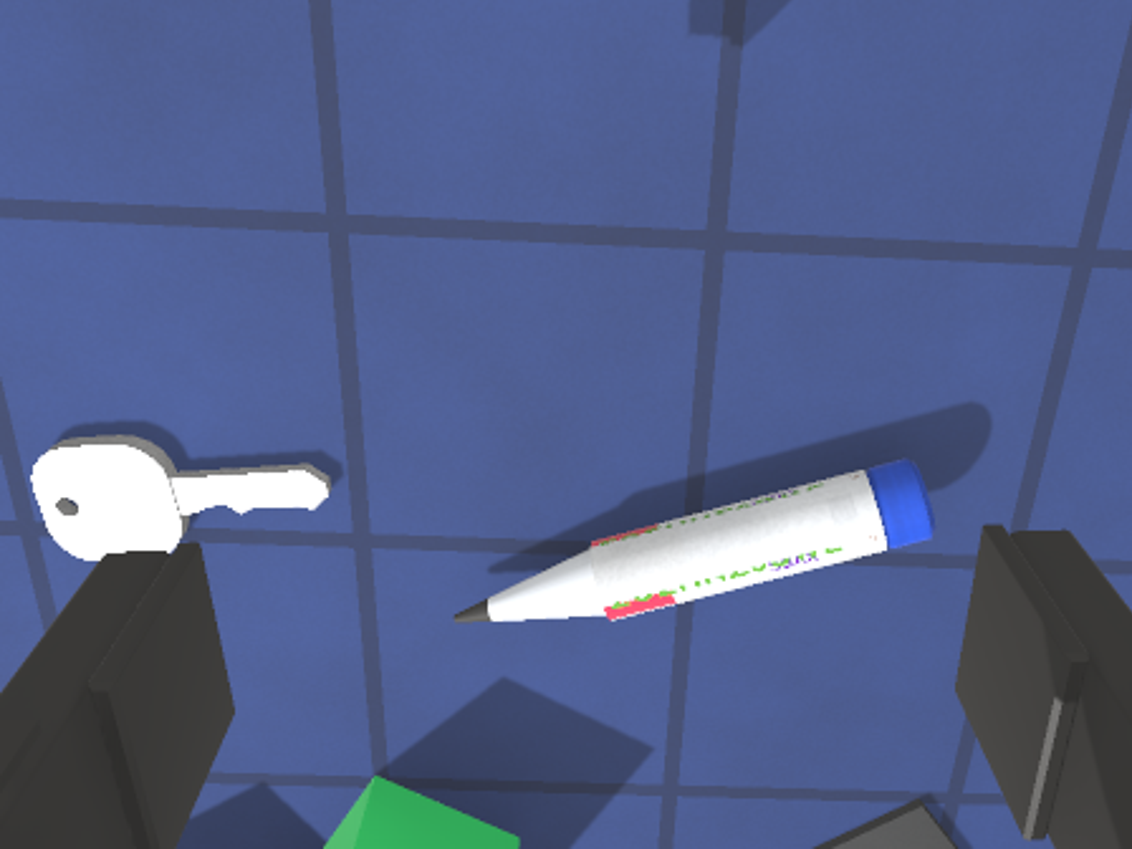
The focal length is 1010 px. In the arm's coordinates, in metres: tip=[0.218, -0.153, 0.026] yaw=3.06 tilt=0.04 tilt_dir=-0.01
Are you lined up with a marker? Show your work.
Marker: pixel (726, 549)
Spot straight below the gripper: (611, 360)
Error right in the picture ≈ 0.019 m
Error up in the picture ≈ -0.029 m
Picture right, in the arm's axes = (cos(yaw), sin(yaw)) = (cos(3.06), sin(3.06)) = (-0.997, 0.082)
Picture up, in the arm's axes = (-sin(yaw), cos(yaw)) = (-0.082, -0.997)
Move = error right * picture right + error up * picture up = 0.019 * (-0.997, 0.082) + (-0.029) * (-0.082, -0.997) = (-0.017, 0.030) m
Target = tip + move = (0.218, -0.153) + (-0.017, 0.030) = (0.201, -0.123) m
Distance to move = sqrt((-0.017)^2 + 0.030^2) = 0.034 m
Lined up (within 0.02 m)? 0.034 >= 0.02, so no
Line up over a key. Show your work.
Key: pixel (150, 493)
Spot straight below the gripper: (611, 360)
Error right in the picture ≈ -0.079 m
Error up in the picture ≈ -0.023 m
Picture right, in the arm's axes = (cos(yaw), sin(yaw)) = (cos(3.06), sin(3.06)) = (-0.997, 0.082)
Picture up, in the arm's axes = (-sin(yaw), cos(yaw)) = (-0.082, -0.997)
Move = error right * picture right + error up * picture up = -0.079 * (-0.997, 0.082) + (-0.023) * (-0.082, -0.997) = (0.081, 0.016) m
Target = tip + move = (0.218, -0.153) + (0.081, 0.016) = (0.299, -0.137) m
Distance to move = sqrt(0.081^2 + 0.016^2) = 0.083 m
Lined up before the move (within 0.02 m)? 0.083 >= 0.02, so no
